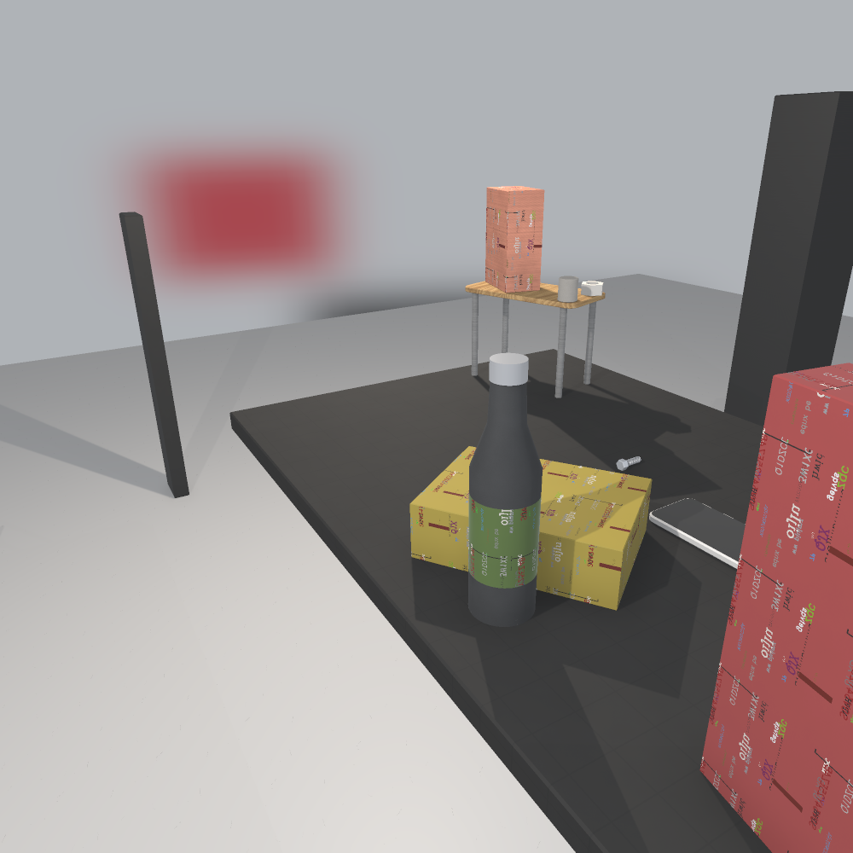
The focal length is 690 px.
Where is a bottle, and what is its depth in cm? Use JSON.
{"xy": [504, 502], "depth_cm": 54.8}
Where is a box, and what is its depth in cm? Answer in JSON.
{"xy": [513, 238], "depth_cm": 108.4}
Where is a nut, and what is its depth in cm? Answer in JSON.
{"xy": [592, 288], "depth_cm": 107.8}
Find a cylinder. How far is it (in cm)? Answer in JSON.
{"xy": [567, 289], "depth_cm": 103.6}
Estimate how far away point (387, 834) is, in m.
1.339
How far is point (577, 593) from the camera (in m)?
0.623
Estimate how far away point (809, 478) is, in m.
0.340
